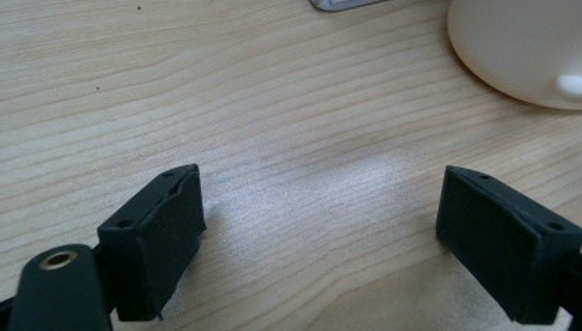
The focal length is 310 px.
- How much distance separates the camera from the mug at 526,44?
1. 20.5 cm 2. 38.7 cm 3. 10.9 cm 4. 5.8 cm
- 3. 10.9 cm
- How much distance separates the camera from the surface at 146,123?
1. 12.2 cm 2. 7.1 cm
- 1. 12.2 cm
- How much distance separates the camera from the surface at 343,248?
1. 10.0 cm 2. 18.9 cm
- 1. 10.0 cm
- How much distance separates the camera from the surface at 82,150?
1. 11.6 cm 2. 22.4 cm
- 1. 11.6 cm
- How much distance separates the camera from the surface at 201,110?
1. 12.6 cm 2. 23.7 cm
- 1. 12.6 cm
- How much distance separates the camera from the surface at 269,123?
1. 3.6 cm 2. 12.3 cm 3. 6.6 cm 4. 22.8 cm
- 2. 12.3 cm
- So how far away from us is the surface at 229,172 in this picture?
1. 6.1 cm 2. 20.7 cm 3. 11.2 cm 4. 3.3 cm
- 3. 11.2 cm
